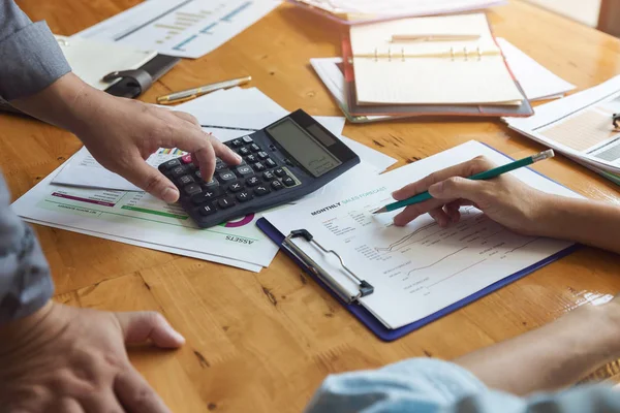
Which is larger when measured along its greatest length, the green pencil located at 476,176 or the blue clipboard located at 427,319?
blue clipboard
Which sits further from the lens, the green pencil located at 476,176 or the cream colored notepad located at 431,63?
cream colored notepad
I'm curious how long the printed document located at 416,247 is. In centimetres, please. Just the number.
28.5
